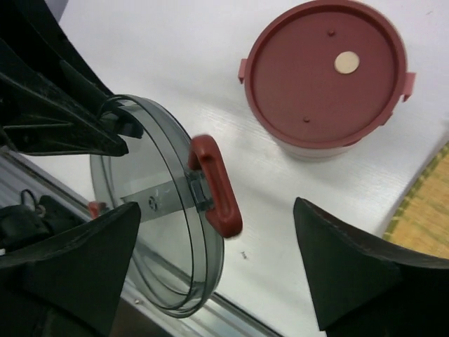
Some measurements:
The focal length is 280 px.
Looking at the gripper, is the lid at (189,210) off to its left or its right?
left
